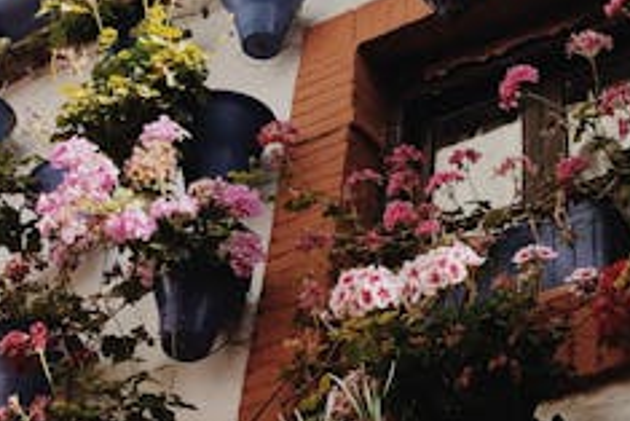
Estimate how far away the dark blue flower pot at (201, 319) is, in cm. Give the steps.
Opposite edges: (200, 261), (200, 362)
True size: about 29.2 cm
Size in pixels = 362 - 261 = 101 px
Focal length: about 1500 px
Depth = focal length * true size / size in pixels = 1500 * 29.2 / 101 = 433.7 cm
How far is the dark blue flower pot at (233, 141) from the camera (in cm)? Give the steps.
Opposite edges: (226, 89), (226, 179)
True size: about 29.3 cm
Size in pixels = 179 - 89 = 90 px
Depth = focal length * true size / size in pixels = 1500 * 29.3 / 90 = 488.3 cm
